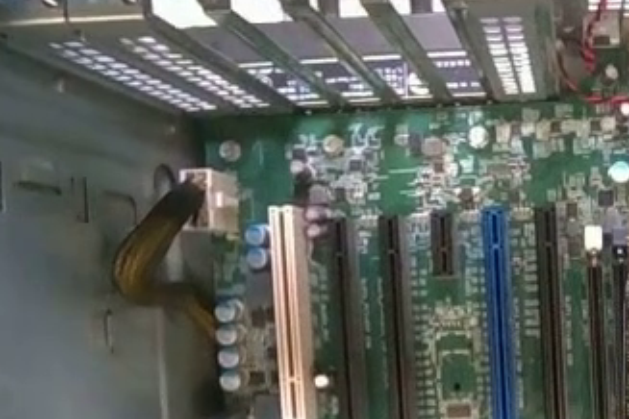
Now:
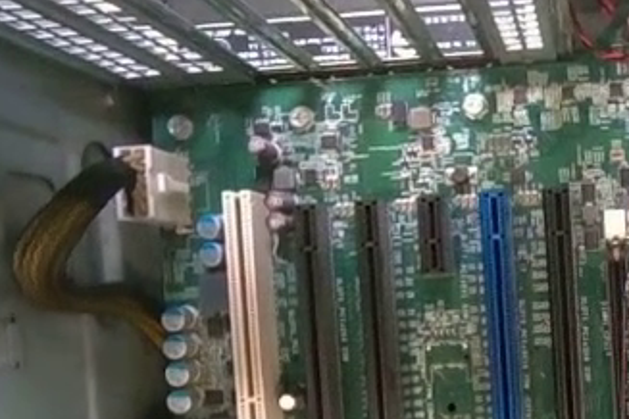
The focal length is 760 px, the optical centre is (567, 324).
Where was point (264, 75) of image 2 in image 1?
[301, 108]
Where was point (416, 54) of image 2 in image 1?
[429, 93]
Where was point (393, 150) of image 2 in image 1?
[409, 173]
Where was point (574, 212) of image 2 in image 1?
[559, 226]
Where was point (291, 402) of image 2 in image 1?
[324, 381]
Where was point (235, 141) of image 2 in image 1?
[276, 163]
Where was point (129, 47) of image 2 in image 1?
[199, 90]
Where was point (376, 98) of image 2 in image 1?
[395, 129]
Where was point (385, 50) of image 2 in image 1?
[403, 89]
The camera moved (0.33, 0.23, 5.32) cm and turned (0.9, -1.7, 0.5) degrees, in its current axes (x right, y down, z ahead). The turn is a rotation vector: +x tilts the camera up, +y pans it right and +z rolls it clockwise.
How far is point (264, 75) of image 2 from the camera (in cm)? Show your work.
Same point in image 1: (301, 108)
Lens distortion: small
Without the rotation = (301, 108) rotated by (-0.9, 1.7, -0.5) degrees = (325, 125)
Disparity in x = 325 − 264 = 61 px
Pixels from centre = 325 − 567 = -242 px
Depth = (focal length × move right − pixels from centre × move ahead) ÷ disparity = (760 × 0.33 − (-242) × 5.32) ÷ 61 = (250.8 − (-1287.44)) ÷ 61 = 1538.24 ÷ 61 = 25.2 cm
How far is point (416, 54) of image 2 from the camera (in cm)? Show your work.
Same point in image 1: (429, 93)
Lens distortion: small
Without the rotation = (429, 93) rotated by (-0.9, 1.7, -0.5) degrees = (451, 108)
Disparity in y = 108 − 54 = 54 px
Pixels from centre = 108 − 324 = -216 px
Depth = (focal length × move down − pixels from centre × move ahead) ÷ disparity = (760 × 0.23 − (-216) × 5.32) ÷ 54 = (174.8 − (-1149.12)) ÷ 54 = 1323.92 ÷ 54 = 24.5 cm
